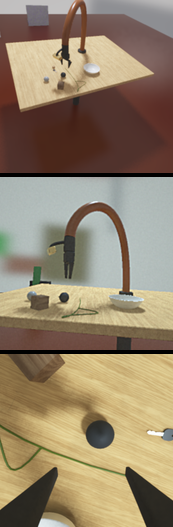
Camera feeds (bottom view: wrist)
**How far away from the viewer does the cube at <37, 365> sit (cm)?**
13.8

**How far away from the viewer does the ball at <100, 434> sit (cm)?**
16.3

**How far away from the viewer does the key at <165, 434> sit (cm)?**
19.6

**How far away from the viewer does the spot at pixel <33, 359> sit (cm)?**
13.6

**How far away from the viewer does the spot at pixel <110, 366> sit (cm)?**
16.9

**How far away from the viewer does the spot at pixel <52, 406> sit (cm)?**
19.5

